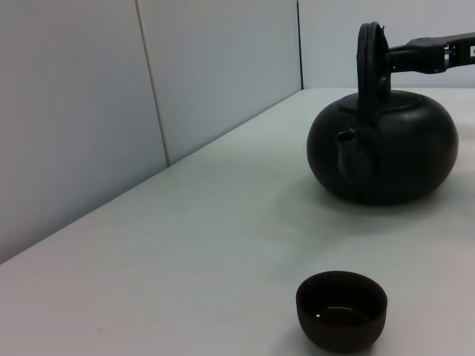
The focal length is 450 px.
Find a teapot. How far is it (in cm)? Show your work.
Position in the image: (383, 144)
Opposite edges: (335, 102), (454, 125)
Apparent span = √((454 - 335)² + (125 - 102)²) = 121 px
Real span ≈ 10.3 cm
Distance from the camera = focal length · real span / apparent span = 450 · 10.3 / 121 = 38.3 cm
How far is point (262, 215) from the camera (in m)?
0.42
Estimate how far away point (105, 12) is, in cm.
46.8
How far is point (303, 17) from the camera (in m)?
0.82
